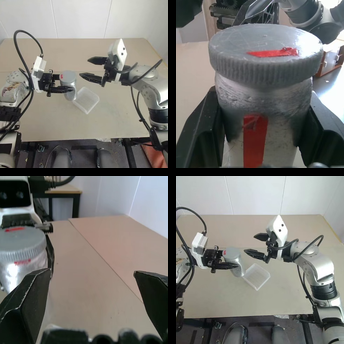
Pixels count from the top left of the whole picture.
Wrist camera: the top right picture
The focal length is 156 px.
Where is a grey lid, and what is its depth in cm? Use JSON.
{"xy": [266, 57], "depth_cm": 5.5}
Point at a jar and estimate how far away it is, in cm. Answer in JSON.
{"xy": [264, 112], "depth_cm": 6.0}
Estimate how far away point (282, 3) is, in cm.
26.0
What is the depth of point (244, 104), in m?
0.060
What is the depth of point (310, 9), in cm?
27.2
